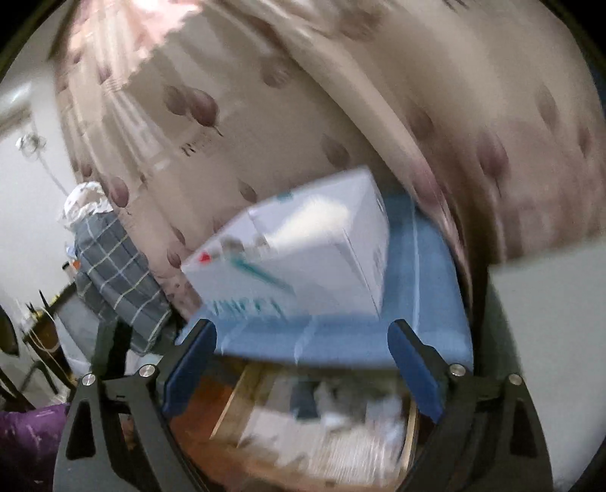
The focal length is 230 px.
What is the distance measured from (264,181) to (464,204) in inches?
19.89

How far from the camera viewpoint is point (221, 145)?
556 mm

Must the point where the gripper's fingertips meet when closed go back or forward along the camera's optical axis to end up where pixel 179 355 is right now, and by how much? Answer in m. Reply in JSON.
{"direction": "back", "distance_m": 0.051}

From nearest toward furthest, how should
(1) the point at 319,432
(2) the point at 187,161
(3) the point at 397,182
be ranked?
1. (1) the point at 319,432
2. (3) the point at 397,182
3. (2) the point at 187,161

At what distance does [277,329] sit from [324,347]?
0.281 feet

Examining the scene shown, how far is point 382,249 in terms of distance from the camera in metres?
0.316

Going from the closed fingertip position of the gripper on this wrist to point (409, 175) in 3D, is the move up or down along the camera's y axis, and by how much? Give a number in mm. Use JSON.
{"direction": "up", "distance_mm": 159}

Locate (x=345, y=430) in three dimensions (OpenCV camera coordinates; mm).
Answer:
(78, 311, 328)

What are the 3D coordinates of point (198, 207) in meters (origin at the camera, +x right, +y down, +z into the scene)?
(-0.331, -0.157, 0.682)

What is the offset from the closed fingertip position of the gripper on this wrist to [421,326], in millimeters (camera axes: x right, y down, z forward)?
(119, 34, 77)

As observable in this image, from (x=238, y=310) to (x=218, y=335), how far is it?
5.5cm

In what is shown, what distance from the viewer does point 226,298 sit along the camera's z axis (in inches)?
13.54

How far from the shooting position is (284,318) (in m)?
0.317

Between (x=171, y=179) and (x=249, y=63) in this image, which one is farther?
(x=171, y=179)

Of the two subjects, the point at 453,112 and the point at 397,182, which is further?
the point at 397,182

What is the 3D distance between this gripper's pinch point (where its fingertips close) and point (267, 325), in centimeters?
20.8

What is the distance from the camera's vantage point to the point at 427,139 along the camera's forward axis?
0.363 meters

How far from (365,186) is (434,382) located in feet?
0.953

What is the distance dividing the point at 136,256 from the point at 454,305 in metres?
1.260

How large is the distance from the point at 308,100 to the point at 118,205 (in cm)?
82.0

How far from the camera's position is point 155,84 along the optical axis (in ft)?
1.440

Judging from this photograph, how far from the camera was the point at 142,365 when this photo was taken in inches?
34.97

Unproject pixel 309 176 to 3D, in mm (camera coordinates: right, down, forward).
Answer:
(19, -199, 558)

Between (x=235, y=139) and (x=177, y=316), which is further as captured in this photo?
(x=177, y=316)

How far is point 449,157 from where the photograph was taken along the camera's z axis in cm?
35.6

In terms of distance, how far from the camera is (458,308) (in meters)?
0.204

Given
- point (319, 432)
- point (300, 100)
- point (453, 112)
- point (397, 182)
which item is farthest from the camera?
point (397, 182)
